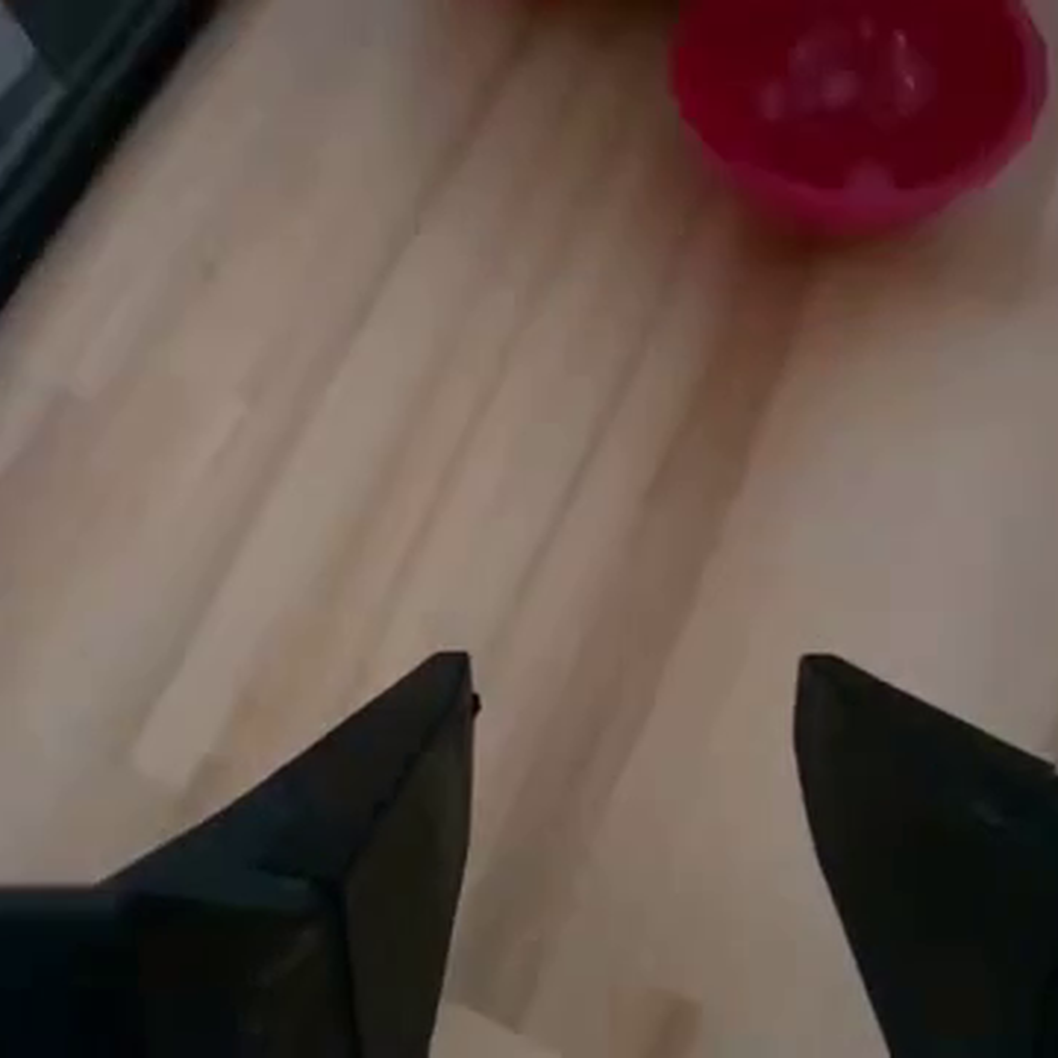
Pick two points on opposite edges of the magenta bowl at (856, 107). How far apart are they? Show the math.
Actual size ~ 10.9 cm
Edges: (683, 119), (1038, 119)
Size in the image = 1038 - 683 = 355 px
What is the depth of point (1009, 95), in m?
0.30
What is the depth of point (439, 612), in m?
0.30
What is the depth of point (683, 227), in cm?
33.9
